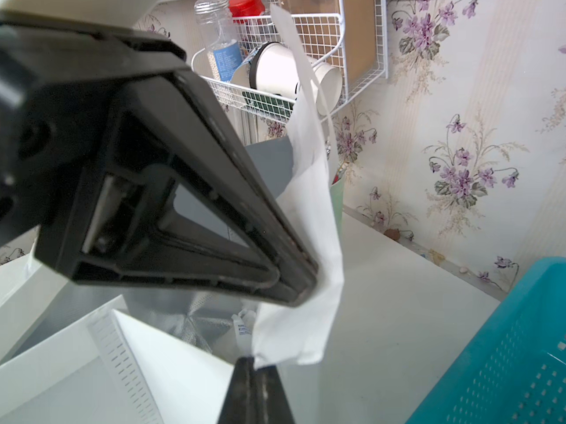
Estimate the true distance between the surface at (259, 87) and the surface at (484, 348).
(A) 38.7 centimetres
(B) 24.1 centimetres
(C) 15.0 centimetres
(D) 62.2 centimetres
A
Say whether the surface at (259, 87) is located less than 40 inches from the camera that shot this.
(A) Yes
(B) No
A
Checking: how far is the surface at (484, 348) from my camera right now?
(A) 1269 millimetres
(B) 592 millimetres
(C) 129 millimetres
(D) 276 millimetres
D
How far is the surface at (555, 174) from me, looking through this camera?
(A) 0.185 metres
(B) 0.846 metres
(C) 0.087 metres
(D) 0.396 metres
D
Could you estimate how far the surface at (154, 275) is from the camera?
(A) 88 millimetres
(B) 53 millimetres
A
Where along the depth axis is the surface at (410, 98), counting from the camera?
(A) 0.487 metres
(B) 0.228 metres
A
